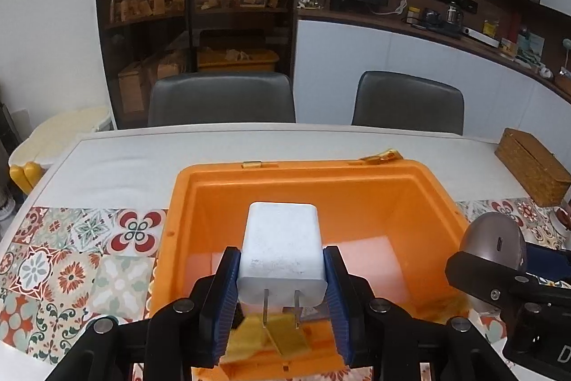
the orange box at column 307, row 167-the silver case at column 493, row 243 closer to camera	the silver case
the white plug charger at column 282, row 239 breadth	3.5 centimeters
the white plug charger at column 282, row 239 z distance from camera	12.1 centimeters
